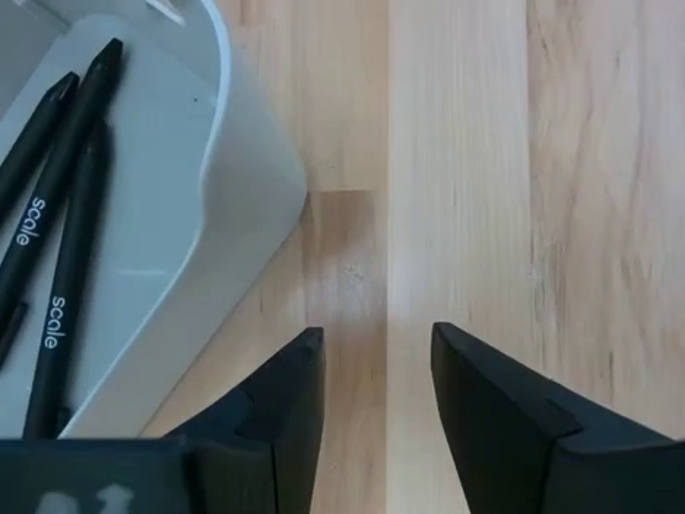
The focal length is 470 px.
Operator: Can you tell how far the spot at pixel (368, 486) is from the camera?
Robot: about 14.4 cm
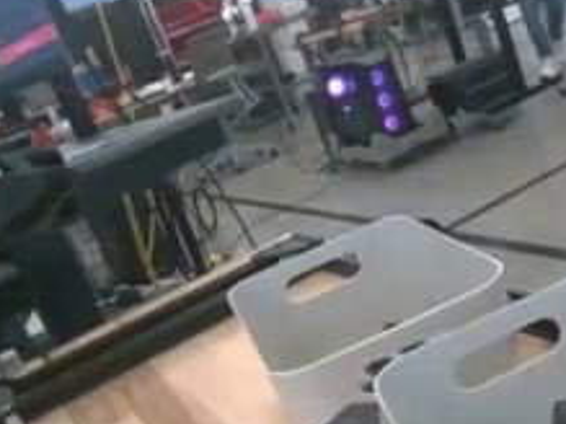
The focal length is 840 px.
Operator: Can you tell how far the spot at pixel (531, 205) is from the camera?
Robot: about 343.4 cm
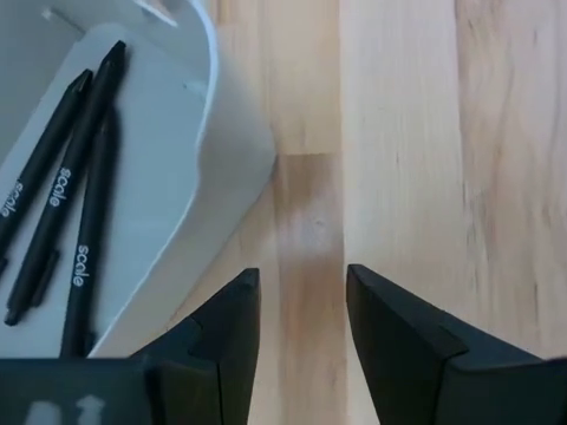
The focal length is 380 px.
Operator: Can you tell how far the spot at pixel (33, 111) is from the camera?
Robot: about 17.9 cm
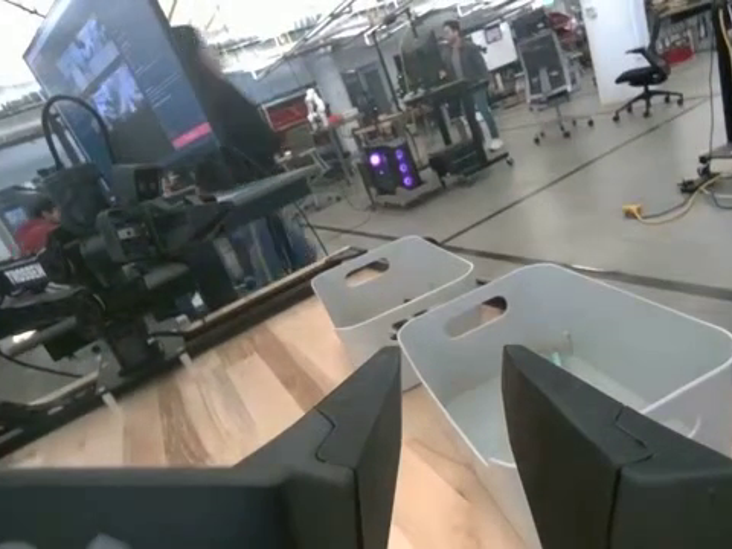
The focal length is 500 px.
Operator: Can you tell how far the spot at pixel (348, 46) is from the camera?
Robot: about 491.3 cm
